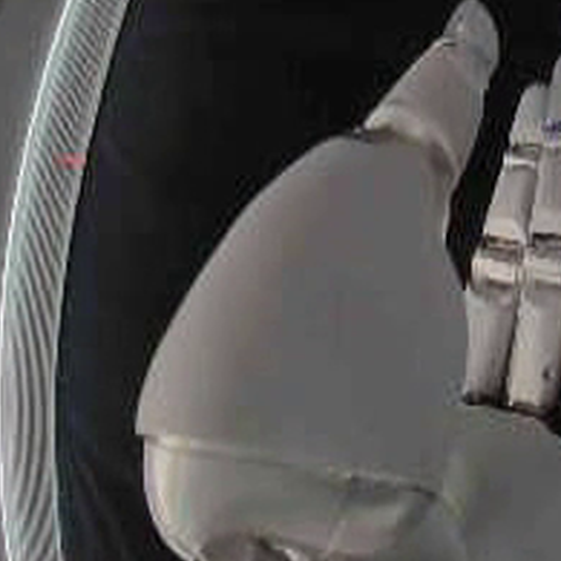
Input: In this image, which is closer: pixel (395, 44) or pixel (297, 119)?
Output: Going with pixel (395, 44).
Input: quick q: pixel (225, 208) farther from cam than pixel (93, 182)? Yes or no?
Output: No.
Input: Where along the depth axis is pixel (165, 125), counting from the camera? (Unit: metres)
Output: Looks like 1.107 meters.
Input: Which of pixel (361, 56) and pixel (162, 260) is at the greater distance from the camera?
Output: Pixel (162, 260) is the farther one.
